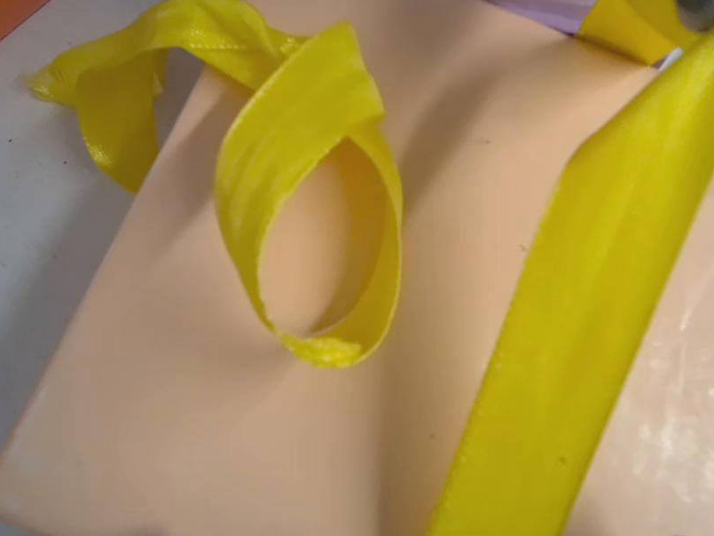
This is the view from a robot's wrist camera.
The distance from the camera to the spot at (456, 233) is 121mm.
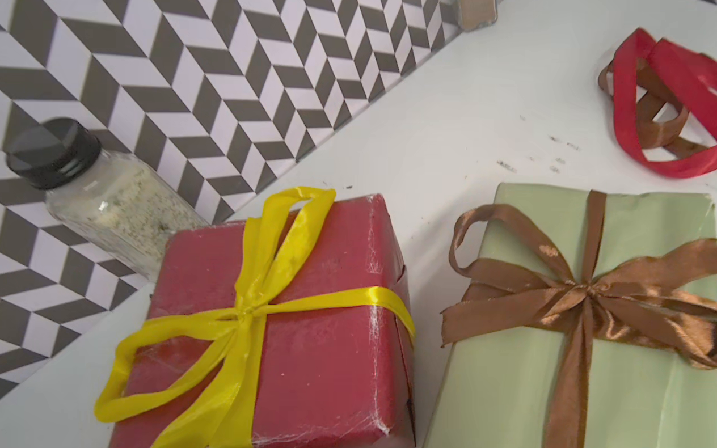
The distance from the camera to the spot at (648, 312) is 153mm.
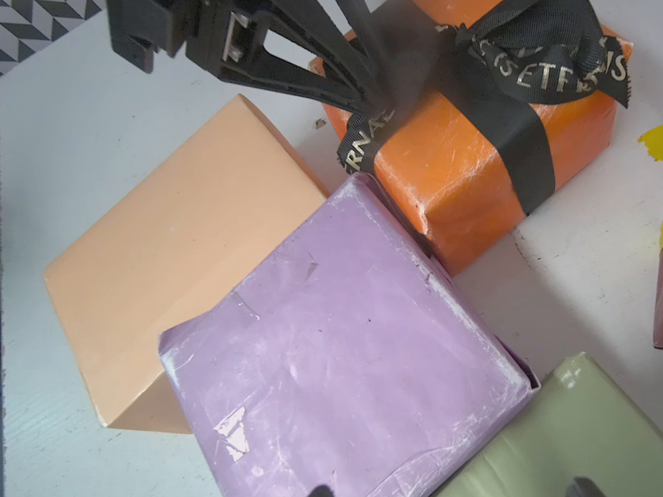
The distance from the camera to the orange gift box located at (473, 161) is 192mm.
